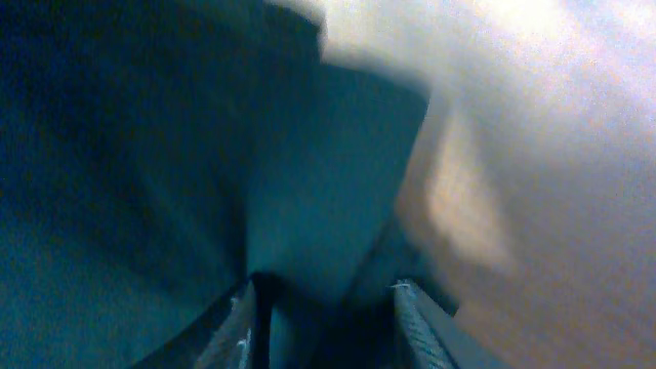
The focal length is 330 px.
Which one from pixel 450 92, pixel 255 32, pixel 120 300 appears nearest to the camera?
pixel 120 300

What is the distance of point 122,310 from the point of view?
126 millimetres

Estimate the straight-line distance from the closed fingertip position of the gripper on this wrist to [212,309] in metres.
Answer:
0.033

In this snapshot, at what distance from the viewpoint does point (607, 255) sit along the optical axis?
11.6 cm

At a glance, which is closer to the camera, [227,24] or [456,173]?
[456,173]

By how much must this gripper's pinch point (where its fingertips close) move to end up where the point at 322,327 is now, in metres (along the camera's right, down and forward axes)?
(-0.001, 0.014, 0.017)

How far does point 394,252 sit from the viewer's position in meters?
0.123

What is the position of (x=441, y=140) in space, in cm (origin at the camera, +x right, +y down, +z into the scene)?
(5.0, -1.8, 14.2)

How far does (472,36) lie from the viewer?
16.2cm

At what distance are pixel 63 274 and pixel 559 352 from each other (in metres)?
0.183

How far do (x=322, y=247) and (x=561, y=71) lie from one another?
133 mm

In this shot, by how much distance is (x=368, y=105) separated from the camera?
0.150 metres

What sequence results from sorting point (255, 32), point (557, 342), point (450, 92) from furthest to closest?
point (255, 32) > point (450, 92) > point (557, 342)

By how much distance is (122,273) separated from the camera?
0.132m

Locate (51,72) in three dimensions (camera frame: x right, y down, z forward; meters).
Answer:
(-0.136, -0.055, 0.164)

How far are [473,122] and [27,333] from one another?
19.4 cm

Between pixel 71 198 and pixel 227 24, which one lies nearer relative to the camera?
pixel 71 198

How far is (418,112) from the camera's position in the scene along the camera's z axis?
14.8 centimetres

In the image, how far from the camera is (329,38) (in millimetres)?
172

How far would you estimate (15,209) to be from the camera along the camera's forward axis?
14.0 centimetres

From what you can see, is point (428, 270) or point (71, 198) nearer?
point (428, 270)

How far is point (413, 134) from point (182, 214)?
10.4 centimetres

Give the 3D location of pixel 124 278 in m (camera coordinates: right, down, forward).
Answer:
(-0.080, 0.038, 0.132)

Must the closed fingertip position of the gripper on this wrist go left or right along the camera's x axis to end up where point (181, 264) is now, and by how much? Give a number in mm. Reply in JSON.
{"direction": "left", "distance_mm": 57}

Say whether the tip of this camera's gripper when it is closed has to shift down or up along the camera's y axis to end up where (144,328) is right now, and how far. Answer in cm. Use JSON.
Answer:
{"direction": "down", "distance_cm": 1.9}

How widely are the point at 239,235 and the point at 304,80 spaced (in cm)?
7.8

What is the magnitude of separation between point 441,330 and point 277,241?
0.076 metres
